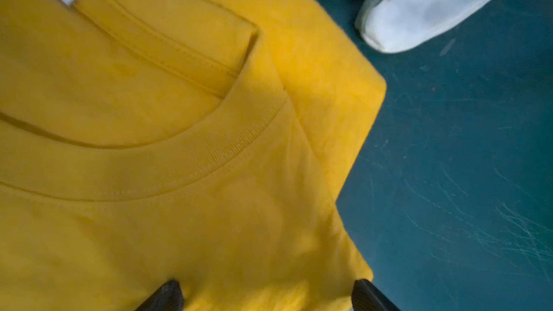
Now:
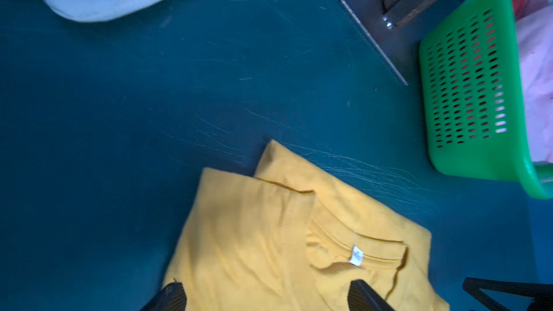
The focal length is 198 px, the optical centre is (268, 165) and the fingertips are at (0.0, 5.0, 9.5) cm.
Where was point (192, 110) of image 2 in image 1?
[440, 162]
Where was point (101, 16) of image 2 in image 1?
[409, 47]
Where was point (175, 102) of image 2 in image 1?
[428, 151]
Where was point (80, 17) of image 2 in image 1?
[391, 47]
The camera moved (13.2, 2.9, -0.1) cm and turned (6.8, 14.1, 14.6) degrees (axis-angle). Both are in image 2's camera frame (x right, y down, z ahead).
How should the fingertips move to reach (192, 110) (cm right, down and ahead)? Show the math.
In image 1: (440, 162)
Lens distortion: small
Without the rotation = (440, 162) rotated by (-6.8, -14.1, -14.6) degrees = (366, 153)
Parallax in x = 366 - 192 = 174 px
Pixels from centre = 366 - 268 = 98 px
Depth = (focal length * move right - pixels from centre * move ahead) / parallax = (198 * 13.2 - 98 * (-0.1)) / 174 = (2613.6 - (-9.8)) / 174 = 2623.4 / 174 = 15.1 cm
Right of the camera ~ -5.9 cm
Down from the camera ~ -4.0 cm
From the fingertips = (right, down, depth) - fingertips = (-5.9, -4.0, 15.1) - (0.0, 5.0, 9.5) = (-5.9, -9.0, 5.6) cm
Would the fingertips close on that exact spot? no
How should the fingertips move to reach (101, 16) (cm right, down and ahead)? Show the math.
In image 1: (409, 47)
Lens distortion: small
Without the rotation = (409, 47) rotated by (-6.8, -14.1, -14.6) degrees = (315, 67)
Parallax in x = 315 - 101 = 214 px
Pixels from centre = 315 - 268 = 47 px
Depth = (focal length * move right - pixels from centre * move ahead) / parallax = (198 * 13.2 - 47 * (-0.1)) / 214 = (2613.6 - (-4.7)) / 214 = 2618.3 / 214 = 12.2 cm
Right of the camera ~ -10.3 cm
Down from the camera ~ -8.7 cm
From the fingertips = (right, down, depth) - fingertips = (-10.3, -8.7, 12.2) - (0.0, 5.0, 9.5) = (-10.3, -13.7, 2.7) cm
Would the fingertips close on that exact spot? no
